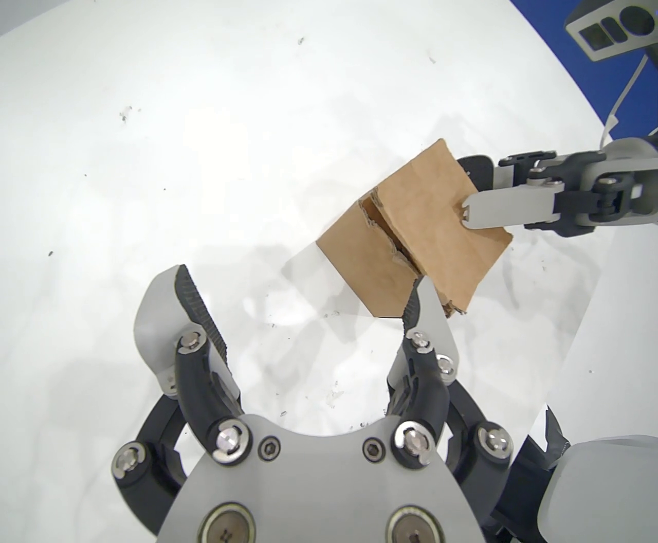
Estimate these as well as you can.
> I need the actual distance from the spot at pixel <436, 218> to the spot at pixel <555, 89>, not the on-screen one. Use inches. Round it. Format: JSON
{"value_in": 18}
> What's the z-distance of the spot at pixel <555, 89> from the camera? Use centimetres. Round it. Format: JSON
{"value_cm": 35}
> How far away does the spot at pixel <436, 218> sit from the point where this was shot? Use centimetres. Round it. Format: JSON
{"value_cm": 14}
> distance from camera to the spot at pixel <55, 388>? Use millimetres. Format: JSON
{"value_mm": 139}
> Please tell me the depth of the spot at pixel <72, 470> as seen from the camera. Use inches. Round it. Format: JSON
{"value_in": 5}
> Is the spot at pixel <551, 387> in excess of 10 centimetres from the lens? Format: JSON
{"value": true}
